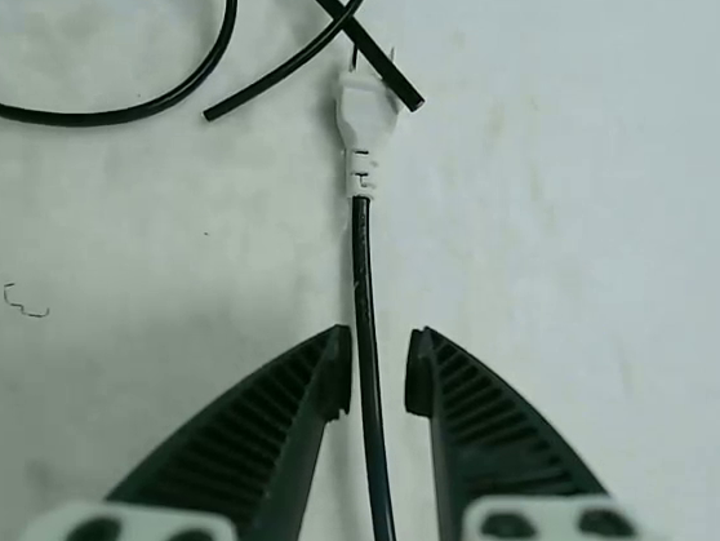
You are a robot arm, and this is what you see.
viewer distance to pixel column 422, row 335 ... 5.2 in
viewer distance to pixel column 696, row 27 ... 9.4 in
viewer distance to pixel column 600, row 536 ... 2.9 in
